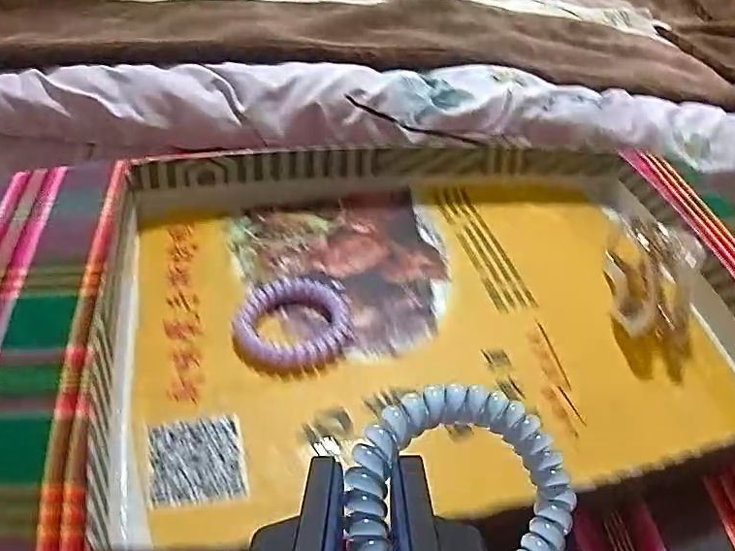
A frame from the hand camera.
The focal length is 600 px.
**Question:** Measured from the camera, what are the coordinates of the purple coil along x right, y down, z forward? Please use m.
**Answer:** [-0.020, 0.012, 0.262]

